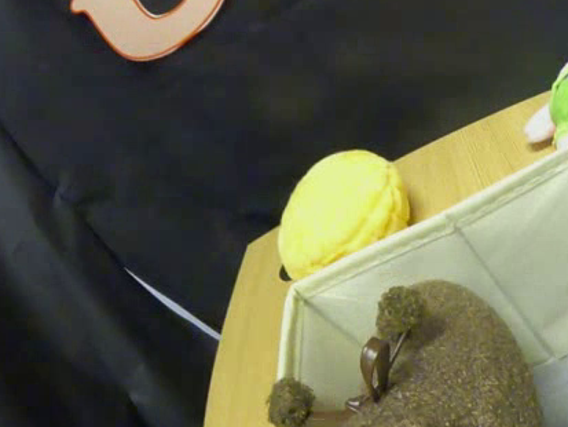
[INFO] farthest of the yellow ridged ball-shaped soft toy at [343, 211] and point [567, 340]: the yellow ridged ball-shaped soft toy at [343, 211]
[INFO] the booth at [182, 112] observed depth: 82.2 cm
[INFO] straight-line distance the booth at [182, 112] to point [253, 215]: 28.4 cm
